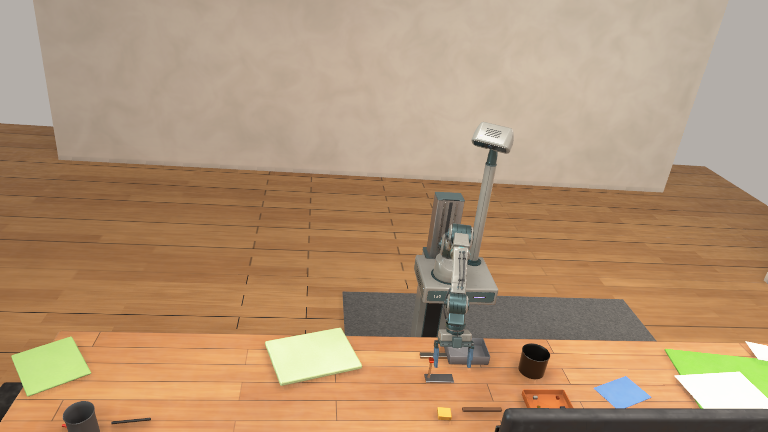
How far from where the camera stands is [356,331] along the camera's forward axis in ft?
12.502

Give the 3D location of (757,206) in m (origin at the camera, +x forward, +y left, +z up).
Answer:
(6.613, -4.298, 0.109)

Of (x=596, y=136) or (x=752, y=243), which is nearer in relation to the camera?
(x=752, y=243)

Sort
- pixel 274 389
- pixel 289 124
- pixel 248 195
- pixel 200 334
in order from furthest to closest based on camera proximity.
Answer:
pixel 289 124 → pixel 248 195 → pixel 200 334 → pixel 274 389

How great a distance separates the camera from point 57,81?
5514mm

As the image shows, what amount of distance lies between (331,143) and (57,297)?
3.046 m

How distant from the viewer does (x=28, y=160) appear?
5769 millimetres

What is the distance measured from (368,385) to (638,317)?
2803 mm

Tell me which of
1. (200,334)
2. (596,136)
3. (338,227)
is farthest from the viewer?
(596,136)

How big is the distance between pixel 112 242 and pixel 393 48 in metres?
3.128

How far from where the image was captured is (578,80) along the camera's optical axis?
236.52 inches

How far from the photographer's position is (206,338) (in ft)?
8.152

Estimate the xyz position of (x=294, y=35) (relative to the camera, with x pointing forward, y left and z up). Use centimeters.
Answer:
(553.3, 86.2, 173.8)

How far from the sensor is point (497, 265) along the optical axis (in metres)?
4.806

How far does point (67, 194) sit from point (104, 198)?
0.336m

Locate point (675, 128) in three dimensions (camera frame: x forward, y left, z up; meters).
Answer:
(6.363, -3.227, 0.969)

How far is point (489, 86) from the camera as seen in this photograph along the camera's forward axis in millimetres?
5945

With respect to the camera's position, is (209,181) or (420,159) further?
(420,159)

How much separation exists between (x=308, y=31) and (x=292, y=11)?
23.1 centimetres

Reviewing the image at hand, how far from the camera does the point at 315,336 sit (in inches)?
99.79

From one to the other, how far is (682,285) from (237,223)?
3.818 metres

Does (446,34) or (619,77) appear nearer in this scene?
(446,34)

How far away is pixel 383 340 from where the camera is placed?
259.1cm
